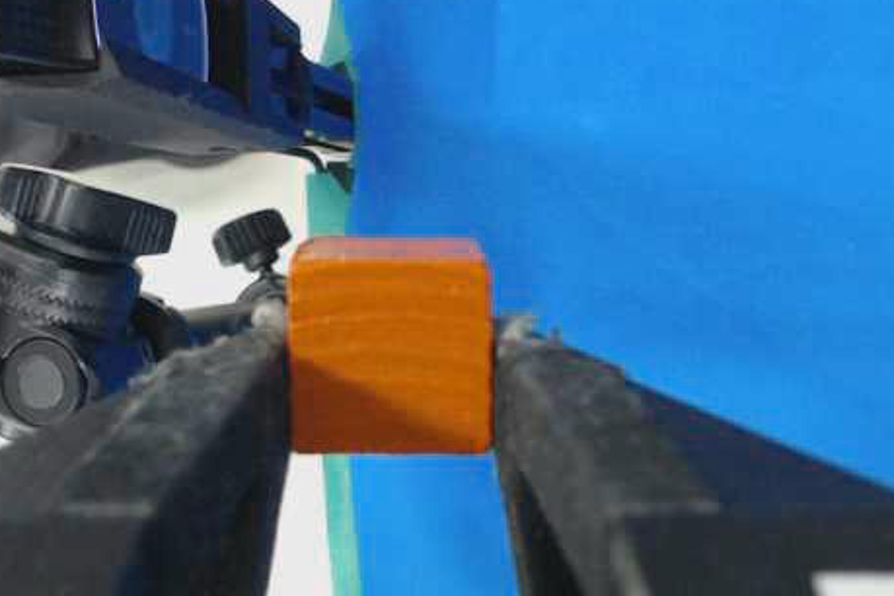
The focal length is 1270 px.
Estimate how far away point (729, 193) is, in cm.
40.1
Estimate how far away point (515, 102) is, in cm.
41.4
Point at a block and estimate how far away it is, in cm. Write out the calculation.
Position in the image: (392, 318)
Edges: (390, 240), (390, 452)
Apparent size = 452 - 240 = 212 px
True size ≈ 2.6 cm
Depth = focal length × true size / apparent size = 1270 × 2.6 / 212 = 15.6 cm
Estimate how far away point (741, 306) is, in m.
0.401
